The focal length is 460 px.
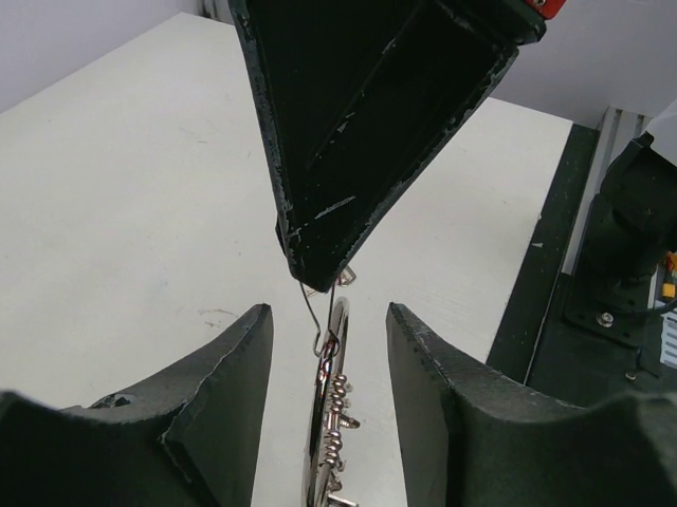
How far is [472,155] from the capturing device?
577mm

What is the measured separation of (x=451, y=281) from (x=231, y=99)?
409 mm

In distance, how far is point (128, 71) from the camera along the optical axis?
69.4cm

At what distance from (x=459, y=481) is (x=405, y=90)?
0.273 feet

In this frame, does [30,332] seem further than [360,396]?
Yes

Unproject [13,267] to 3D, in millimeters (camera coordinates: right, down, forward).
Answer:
(-327, 14, 455)

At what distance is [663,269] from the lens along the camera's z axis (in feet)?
1.55

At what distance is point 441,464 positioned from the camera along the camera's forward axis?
7.2 centimetres

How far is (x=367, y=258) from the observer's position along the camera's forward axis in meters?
0.47

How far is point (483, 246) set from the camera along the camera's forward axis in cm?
48.3

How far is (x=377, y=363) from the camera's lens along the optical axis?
39.5 cm

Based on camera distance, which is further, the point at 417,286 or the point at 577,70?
the point at 577,70

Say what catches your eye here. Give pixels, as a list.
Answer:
- keyring (325, 423)

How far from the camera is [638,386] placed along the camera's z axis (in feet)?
1.26

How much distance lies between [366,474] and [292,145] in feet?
0.96

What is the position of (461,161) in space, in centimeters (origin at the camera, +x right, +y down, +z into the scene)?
(15.3, -11.5, 57.1)

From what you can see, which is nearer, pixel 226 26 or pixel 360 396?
pixel 360 396

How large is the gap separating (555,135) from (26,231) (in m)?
0.65
